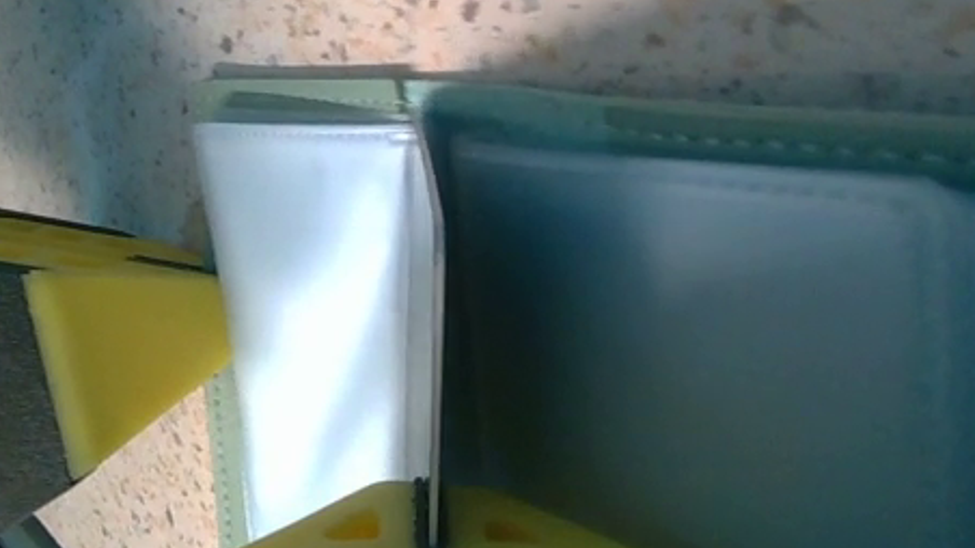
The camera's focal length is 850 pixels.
The photo shows the card holder at x=702, y=341, relative to the white pocket at x=303, y=318, on the right.
the card holder at x=702, y=341 is the destination; in depth from the camera, the white pocket at x=303, y=318 goes closer
